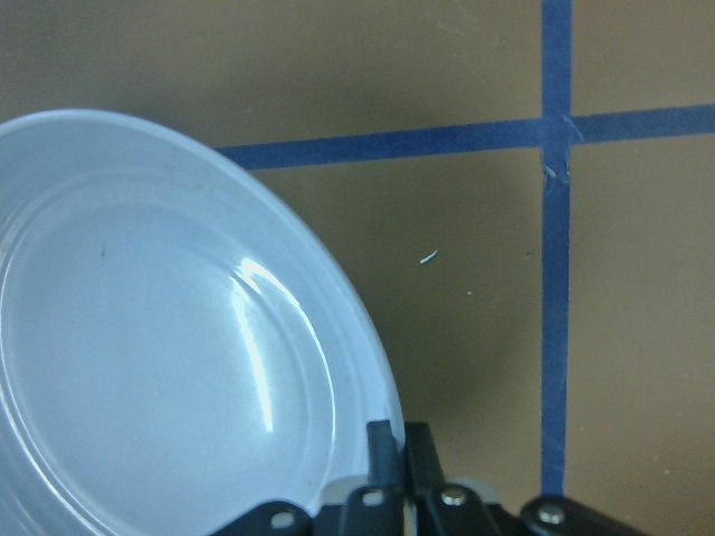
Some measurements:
Please tell me the depth of the point at [182, 184] as seen from the camera. In centimetres, please. Format: JSON
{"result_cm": 16.8}

Estimate the real-world distance between the point at [156, 46] and the point at [182, 184]. In centimetres, please. Format: JSON
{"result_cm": 7.6}

Give me the direct distance from the point at [314, 417] to the point at [57, 20]. In centimetres, please. Format: JSON
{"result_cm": 18.9}

How far away from the viewer does the point at [57, 20] sit in centimetres? Format: JSON
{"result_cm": 21.0}

Depth of the point at [314, 417] from the viewer in centimetres? Format: JSON
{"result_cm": 18.8}

What's the depth to the point at [95, 221] in centimetres? Format: JSON
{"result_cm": 17.9}

I need the actual distance from the point at [311, 170] to the point at [187, 420], not the on-screen one. In centimetres, please. Format: JSON
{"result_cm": 10.8}

